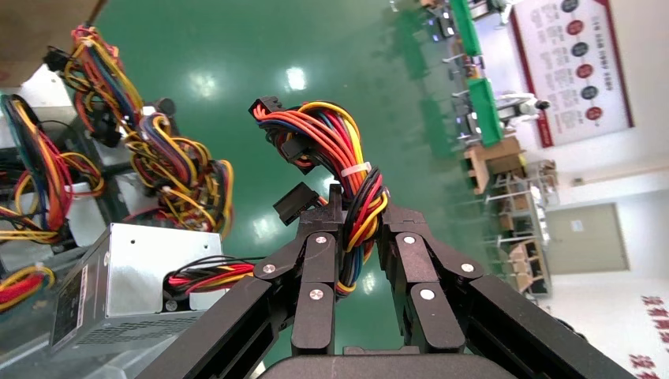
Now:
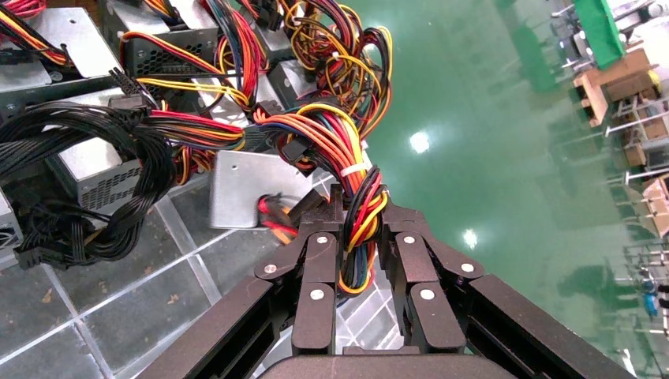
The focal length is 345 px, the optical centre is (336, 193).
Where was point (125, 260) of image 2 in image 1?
out of view
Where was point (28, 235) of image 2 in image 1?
out of view
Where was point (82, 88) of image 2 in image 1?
out of view
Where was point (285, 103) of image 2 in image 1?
[120, 212]
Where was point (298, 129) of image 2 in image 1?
moved
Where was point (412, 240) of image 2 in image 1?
on the gripper
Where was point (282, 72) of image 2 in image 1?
[120, 181]
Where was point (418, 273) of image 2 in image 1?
on the gripper
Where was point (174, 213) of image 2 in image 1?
out of view
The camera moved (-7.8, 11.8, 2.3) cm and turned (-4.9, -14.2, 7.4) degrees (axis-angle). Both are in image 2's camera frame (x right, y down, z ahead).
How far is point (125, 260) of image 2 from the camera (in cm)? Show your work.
In image 1: out of view, so can't triangulate
Estimated depth ≈ 37.4 cm
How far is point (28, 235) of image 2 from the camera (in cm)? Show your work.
In image 1: out of view, so can't triangulate
Estimated depth ≈ 27.6 cm
